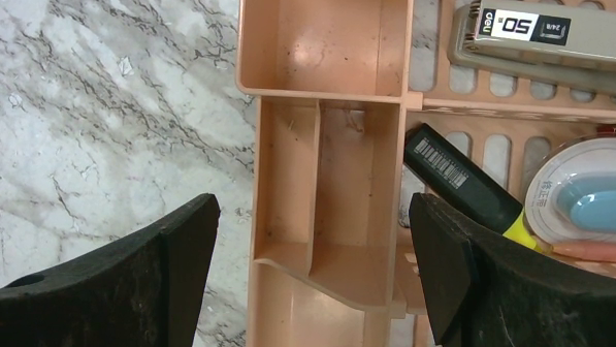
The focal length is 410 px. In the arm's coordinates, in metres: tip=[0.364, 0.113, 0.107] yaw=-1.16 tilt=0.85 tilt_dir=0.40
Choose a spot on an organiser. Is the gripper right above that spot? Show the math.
Organiser: at (330, 35)
Spot straight below the gripper: (315, 187)
Gap right in the picture ≈ 0.009 m
Gap up in the picture ≈ 0.081 m
Picture right, in the arm's axes = (cos(yaw), sin(yaw)) = (cos(-1.16), sin(-1.16)) = (0.399, -0.917)
Picture up, in the arm's axes = (-sin(yaw), cos(yaw)) = (0.917, 0.399)
Move = gap right * picture right + gap up * picture up = 0.009 * (0.399, -0.917) + 0.081 * (0.917, 0.399) = (0.078, 0.024) m
Goal = tip + move = (0.364, 0.113) + (0.078, 0.024) = (0.442, 0.137) m
Distance to move = sqrt(0.078^2 + 0.024^2) = 0.082 m
Lined up (within 0.02 m)? 0.082 >= 0.02, so no
